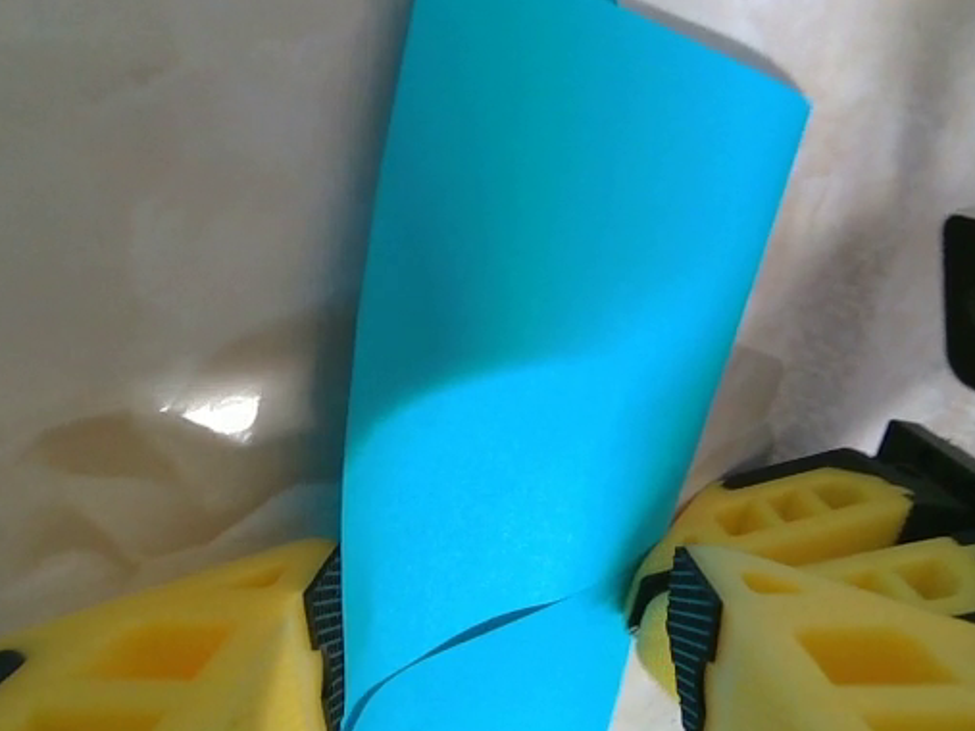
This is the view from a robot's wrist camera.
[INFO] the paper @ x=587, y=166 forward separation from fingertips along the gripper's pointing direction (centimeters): 3.2
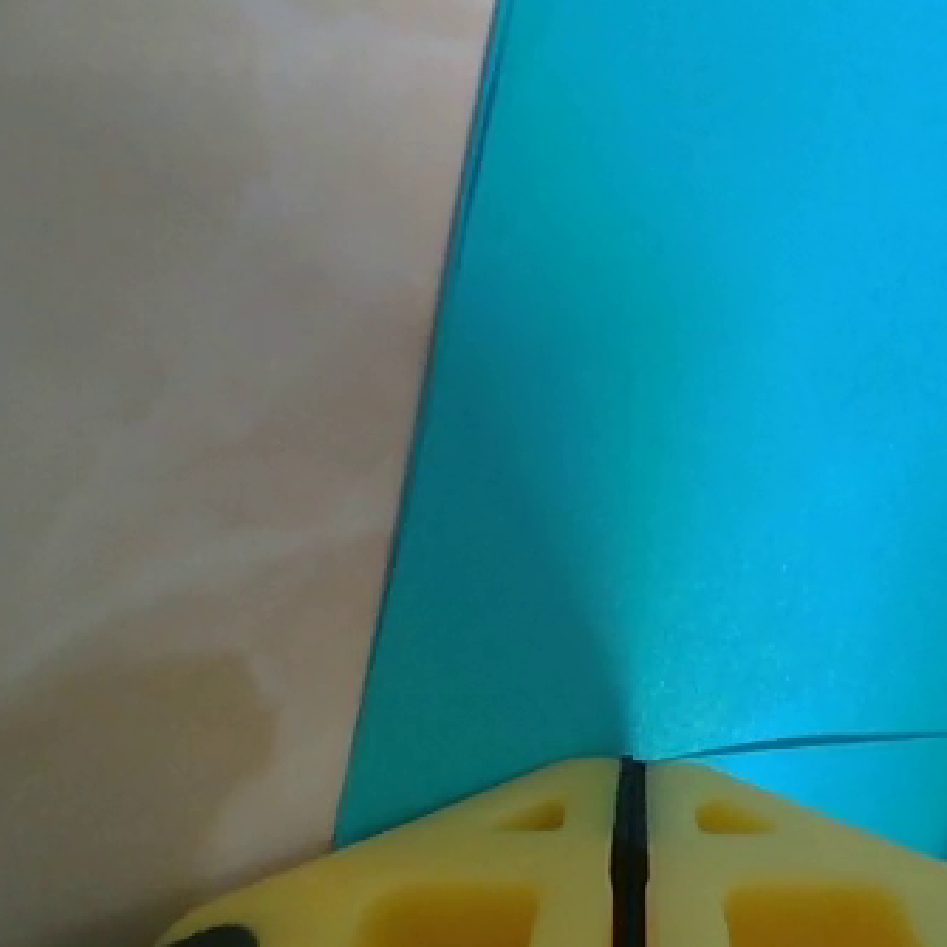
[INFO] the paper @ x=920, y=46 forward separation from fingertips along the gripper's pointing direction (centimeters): 2.1
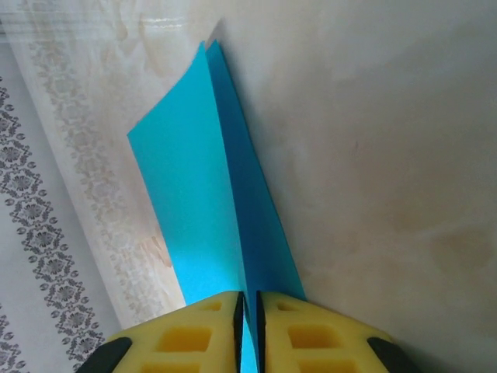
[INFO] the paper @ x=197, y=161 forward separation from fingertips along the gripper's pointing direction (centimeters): 2.9
